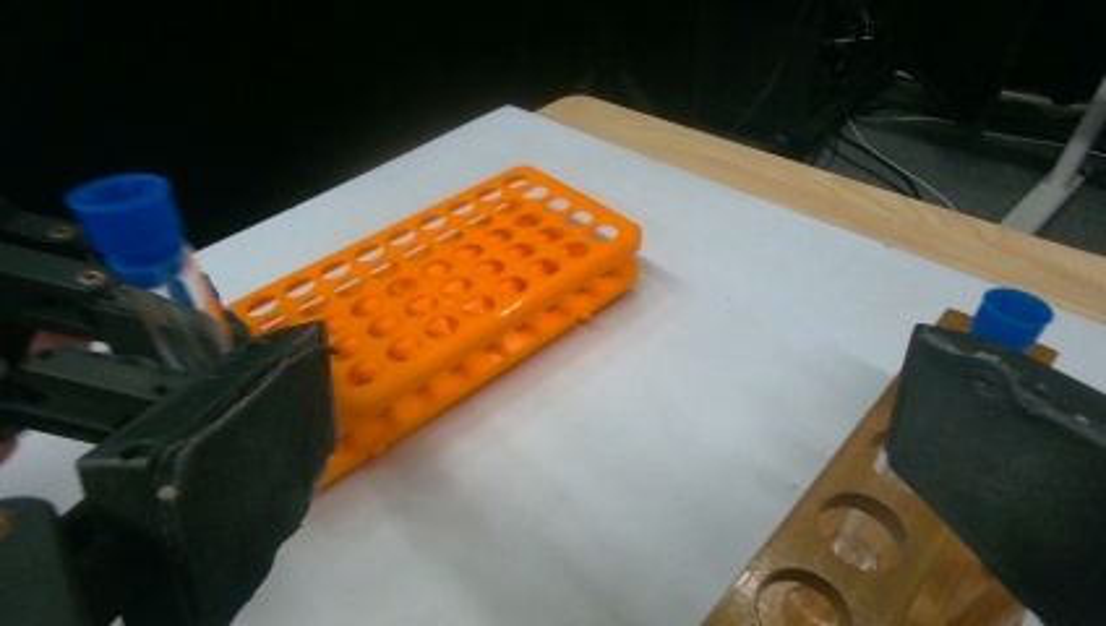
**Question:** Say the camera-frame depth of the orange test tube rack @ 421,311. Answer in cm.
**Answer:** about 31.3 centimeters

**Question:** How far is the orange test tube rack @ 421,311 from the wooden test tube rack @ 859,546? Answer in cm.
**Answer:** about 23.1 centimeters

